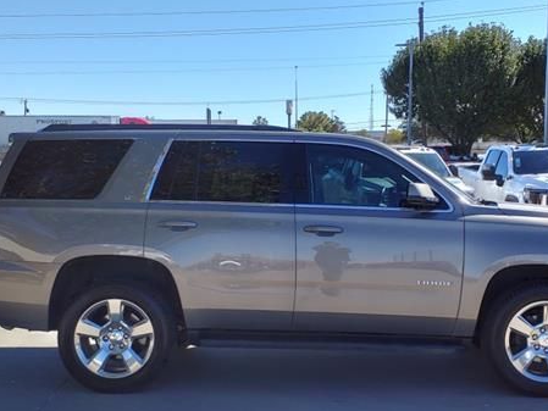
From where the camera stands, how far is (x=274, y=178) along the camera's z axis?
5169 mm

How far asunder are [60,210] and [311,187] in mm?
1862

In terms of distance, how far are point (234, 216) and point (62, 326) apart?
1.49m

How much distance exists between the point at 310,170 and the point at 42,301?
221 cm

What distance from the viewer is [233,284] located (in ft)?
16.4

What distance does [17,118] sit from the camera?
5832cm

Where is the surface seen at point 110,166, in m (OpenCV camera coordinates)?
(-1.23, -0.29, 5.31)

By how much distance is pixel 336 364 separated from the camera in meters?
5.87

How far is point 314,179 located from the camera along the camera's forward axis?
513 cm

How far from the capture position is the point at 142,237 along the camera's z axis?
508 cm

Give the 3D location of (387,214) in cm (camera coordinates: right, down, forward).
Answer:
(82, 6, 495)

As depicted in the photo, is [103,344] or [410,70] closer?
[103,344]

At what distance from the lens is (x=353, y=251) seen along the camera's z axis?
16.1ft

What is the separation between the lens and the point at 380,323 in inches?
195

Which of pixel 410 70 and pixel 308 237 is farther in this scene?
pixel 410 70

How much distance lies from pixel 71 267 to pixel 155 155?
3.41 feet

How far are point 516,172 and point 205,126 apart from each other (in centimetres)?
893

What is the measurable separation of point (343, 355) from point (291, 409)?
1.44 metres

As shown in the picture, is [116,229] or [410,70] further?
[410,70]

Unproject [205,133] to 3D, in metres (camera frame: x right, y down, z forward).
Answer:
(-0.52, -0.55, 5.33)

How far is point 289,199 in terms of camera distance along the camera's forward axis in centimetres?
509
